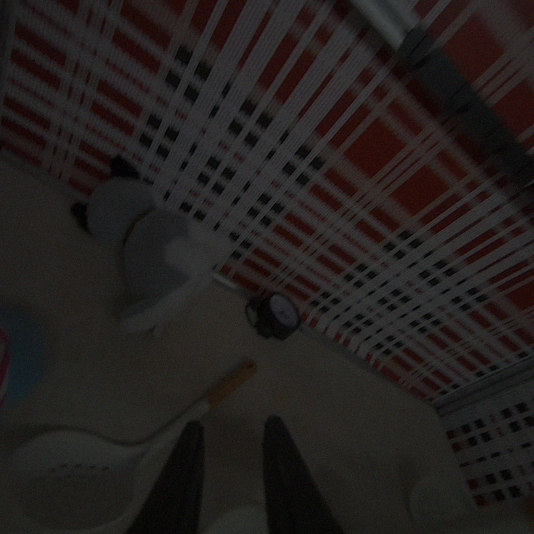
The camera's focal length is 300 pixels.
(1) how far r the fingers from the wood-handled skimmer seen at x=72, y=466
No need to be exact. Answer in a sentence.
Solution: Right now, the wood-handled skimmer seen at x=72, y=466 is 29 centimetres from the gripper tips.
